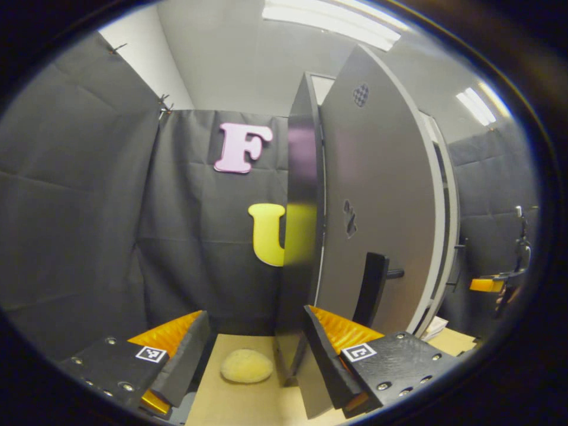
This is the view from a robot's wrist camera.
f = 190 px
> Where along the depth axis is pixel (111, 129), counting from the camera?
44.9 cm.
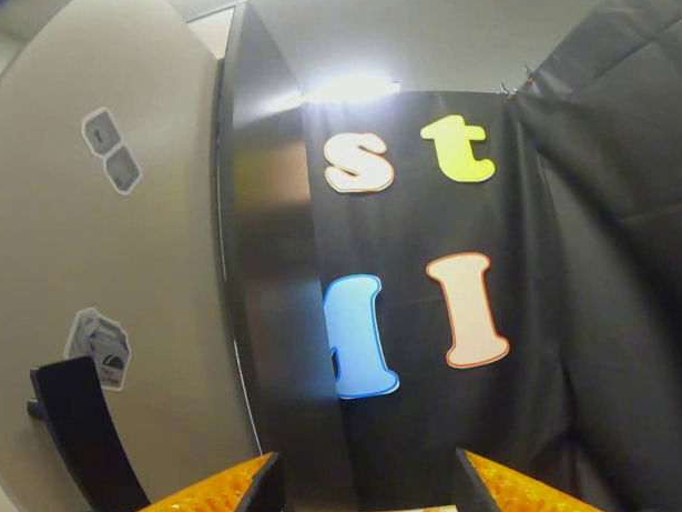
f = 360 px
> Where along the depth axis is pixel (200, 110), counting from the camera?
29.0 cm.
